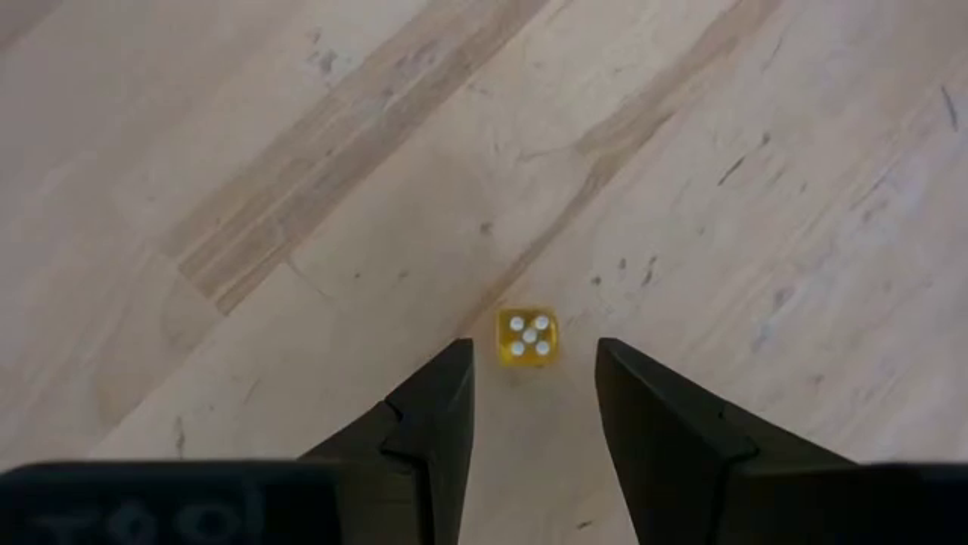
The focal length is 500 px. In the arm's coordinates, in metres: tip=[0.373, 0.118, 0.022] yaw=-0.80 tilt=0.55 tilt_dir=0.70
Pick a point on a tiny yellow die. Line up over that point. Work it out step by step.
Tiny yellow die: pixel (527, 336)
Where the gripper would land: (524, 362)
Error right in the picture ≈ 0.001 m
Error up in the picture ≈ 0.006 m
Picture right, in the arm's axes = (cos(yaw), sin(yaw)) = (cos(-0.80), sin(-0.80)) = (0.697, -0.717)
Picture up, in the arm's axes = (-sin(yaw), cos(yaw)) = (0.717, 0.697)
Move = error right × picture right + error up × picture up = 0.001 × (0.697, -0.717) + 0.006 × (0.717, 0.697) = (0.005, 0.003) m
Goal = tip + move = (0.373, 0.118) + (0.005, 0.003) = (0.378, 0.121) m
Distance to move = √(0.005² + 0.003²) = 0.006 m
Lined up before moving (within 0.02 m)? 0.006 < 0.02, so yes
